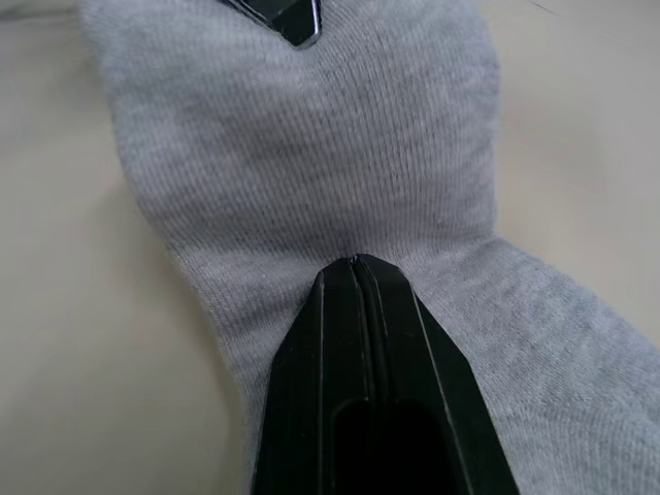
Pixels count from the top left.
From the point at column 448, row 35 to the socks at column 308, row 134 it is 3.7 centimetres.
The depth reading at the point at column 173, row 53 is 7.4 centimetres.
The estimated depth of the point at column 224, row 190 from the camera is 7.9 centimetres.
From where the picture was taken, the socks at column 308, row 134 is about 7.7 centimetres away.
